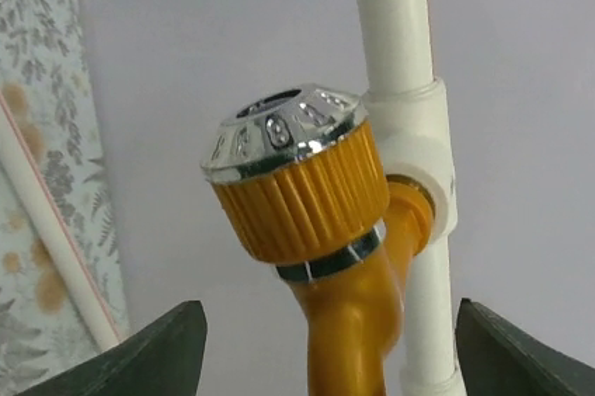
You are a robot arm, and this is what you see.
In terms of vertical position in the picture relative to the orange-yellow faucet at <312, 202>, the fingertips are further down.
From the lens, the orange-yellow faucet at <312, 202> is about 4in away.
